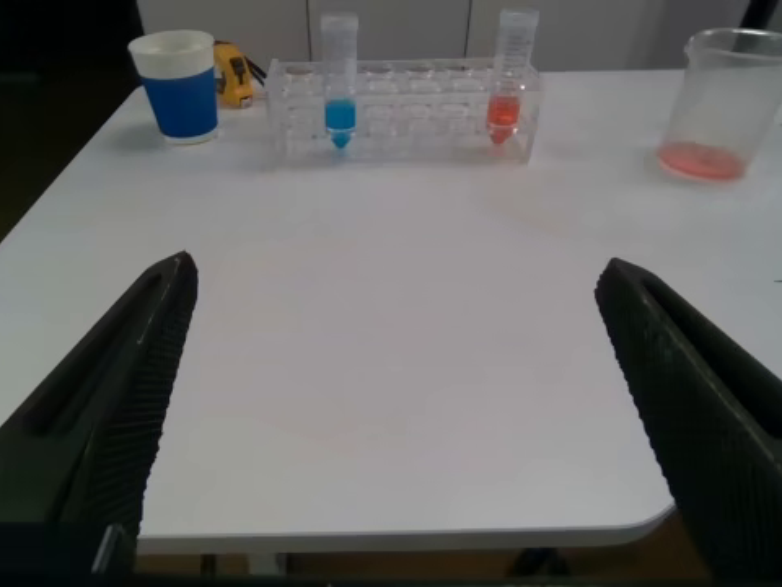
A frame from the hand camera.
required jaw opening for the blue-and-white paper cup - 63 mm
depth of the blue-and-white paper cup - 470 mm
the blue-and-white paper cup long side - 107 mm
